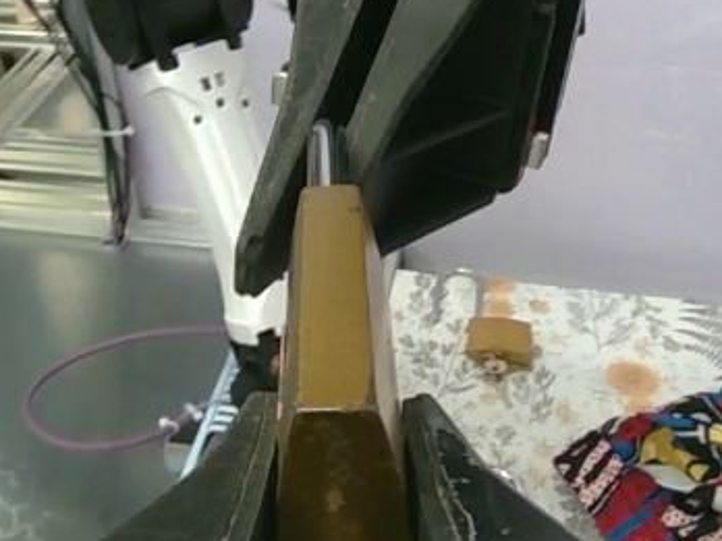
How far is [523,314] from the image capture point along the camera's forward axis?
0.852 m

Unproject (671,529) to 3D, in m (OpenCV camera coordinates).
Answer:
(0.217, 0.182, 0.623)

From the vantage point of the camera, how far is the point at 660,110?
0.811m

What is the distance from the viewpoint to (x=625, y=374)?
78.8 centimetres

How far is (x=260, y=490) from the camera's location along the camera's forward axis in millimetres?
98

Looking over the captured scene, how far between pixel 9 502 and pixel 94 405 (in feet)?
0.366

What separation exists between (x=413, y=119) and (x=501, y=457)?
1.813ft

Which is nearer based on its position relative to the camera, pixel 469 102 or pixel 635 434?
pixel 469 102

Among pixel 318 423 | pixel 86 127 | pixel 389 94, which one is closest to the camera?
pixel 318 423

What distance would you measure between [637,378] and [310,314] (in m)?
0.728

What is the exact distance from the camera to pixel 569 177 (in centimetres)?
87.1

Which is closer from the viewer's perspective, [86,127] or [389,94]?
[389,94]

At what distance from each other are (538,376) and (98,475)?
0.379 meters

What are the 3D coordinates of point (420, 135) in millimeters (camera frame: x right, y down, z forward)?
(13, -30, 205)

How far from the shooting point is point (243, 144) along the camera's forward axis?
575 mm

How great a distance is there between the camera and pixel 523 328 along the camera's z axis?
817mm

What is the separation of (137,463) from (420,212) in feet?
1.816

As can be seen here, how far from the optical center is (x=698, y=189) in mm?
854

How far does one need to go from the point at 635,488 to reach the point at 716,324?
10.07 inches

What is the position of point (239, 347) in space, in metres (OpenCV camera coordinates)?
(-0.083, 0.053, 0.612)

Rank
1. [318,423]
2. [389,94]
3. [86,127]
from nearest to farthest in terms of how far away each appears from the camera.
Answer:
[318,423]
[389,94]
[86,127]

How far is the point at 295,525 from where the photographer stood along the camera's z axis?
0.318 feet

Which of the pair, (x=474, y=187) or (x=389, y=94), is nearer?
(x=389, y=94)
